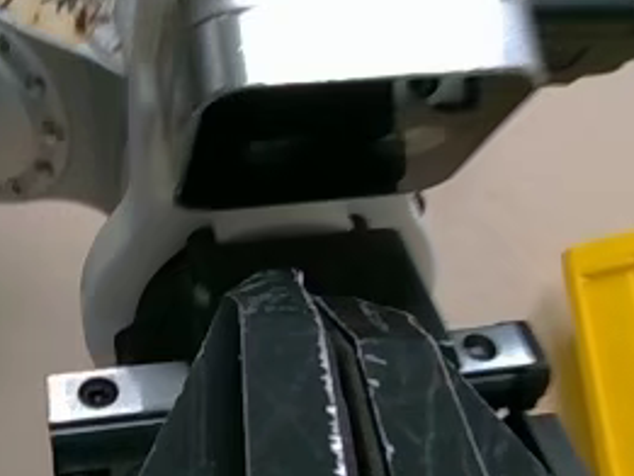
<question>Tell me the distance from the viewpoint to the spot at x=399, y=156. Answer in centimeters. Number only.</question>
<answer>12.7</answer>
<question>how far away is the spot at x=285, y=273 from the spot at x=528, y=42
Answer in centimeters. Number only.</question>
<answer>4.0</answer>
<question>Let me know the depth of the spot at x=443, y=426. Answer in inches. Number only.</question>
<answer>2.7</answer>
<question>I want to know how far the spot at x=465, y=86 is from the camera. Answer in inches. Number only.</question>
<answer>4.2</answer>
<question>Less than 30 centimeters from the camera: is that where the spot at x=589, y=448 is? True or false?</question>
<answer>False</answer>
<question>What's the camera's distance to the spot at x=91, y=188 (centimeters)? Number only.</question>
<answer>22.3</answer>
